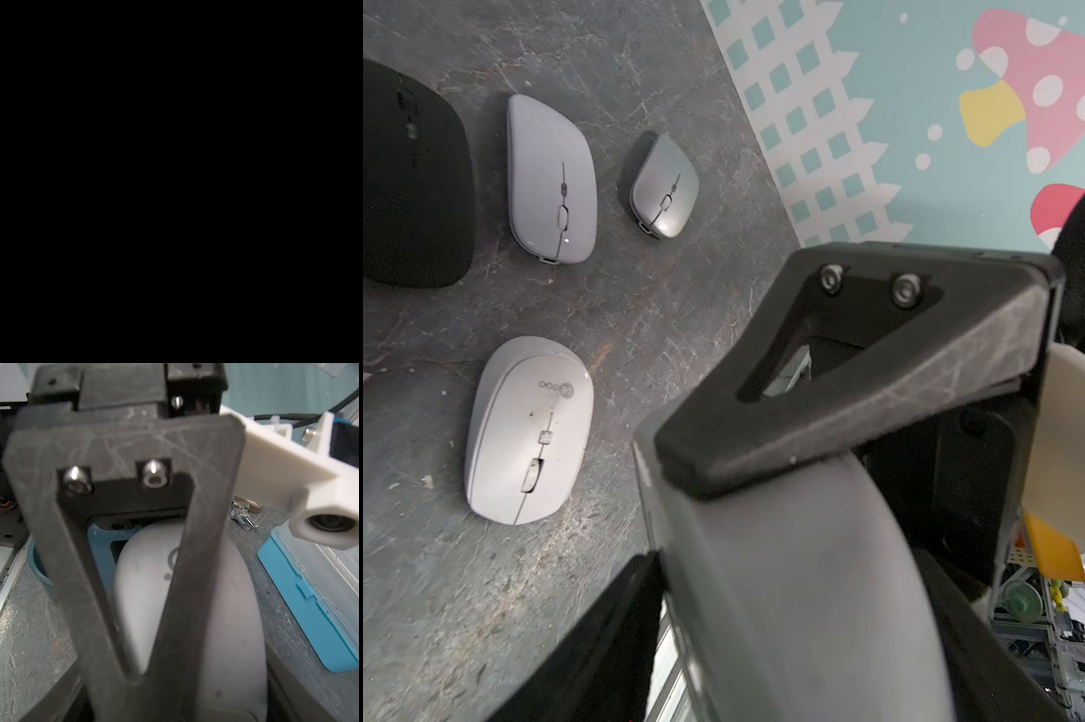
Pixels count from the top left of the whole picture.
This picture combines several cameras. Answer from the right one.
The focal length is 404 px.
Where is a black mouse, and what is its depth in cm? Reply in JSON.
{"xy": [395, 170], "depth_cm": 19.6}
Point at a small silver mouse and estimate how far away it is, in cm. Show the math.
Pixel: (666, 187)
Opposite edges: (638, 173), (694, 201)
Size in the image = √((694 − 638)² + (201 − 173)²) = 63 px
True size ≈ 5.6 cm
Depth = focal length × true size / size in the image = 404 × 5.6 / 63 = 35.9 cm
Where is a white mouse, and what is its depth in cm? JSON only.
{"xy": [530, 431], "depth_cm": 21.6}
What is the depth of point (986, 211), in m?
0.587
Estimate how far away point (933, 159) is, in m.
0.584
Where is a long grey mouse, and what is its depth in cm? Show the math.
Pixel: (552, 178)
Opposite edges: (550, 107), (553, 263)
Size in the image = √((553 − 550)² + (263 − 107)²) = 156 px
True size ≈ 10.8 cm
Depth = focal length × true size / size in the image = 404 × 10.8 / 156 = 28.0 cm
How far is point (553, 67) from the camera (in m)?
0.316
